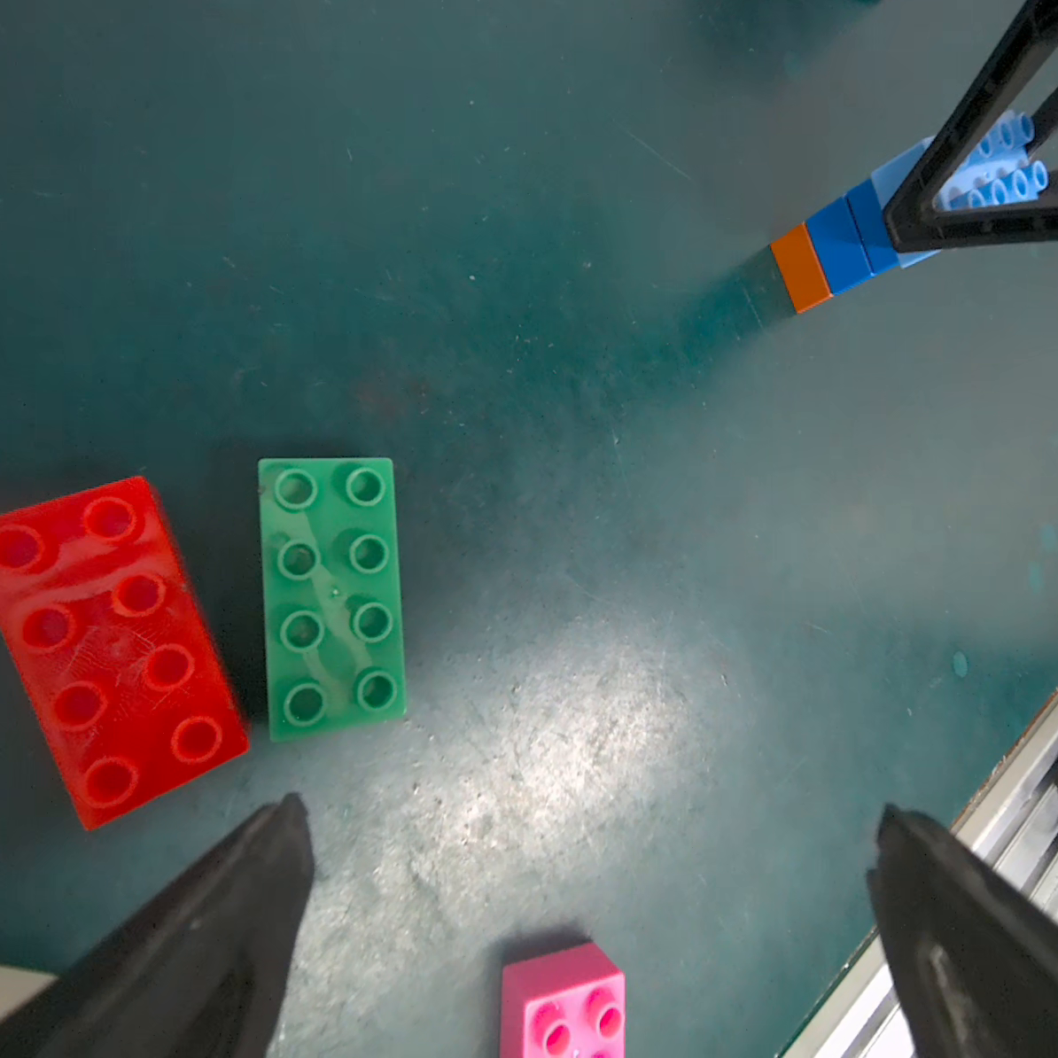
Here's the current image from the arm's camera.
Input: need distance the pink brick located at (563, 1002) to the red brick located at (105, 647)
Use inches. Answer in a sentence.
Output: The straight-line distance between the pink brick located at (563, 1002) and the red brick located at (105, 647) is 5.5 inches.
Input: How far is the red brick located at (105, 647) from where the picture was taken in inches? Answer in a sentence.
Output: Along the camera's viewing axis, the red brick located at (105, 647) is 4.9 inches out.
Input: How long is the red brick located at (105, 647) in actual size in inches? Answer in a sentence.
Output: The longest visible dimension of the red brick located at (105, 647) is 2.5 inches.
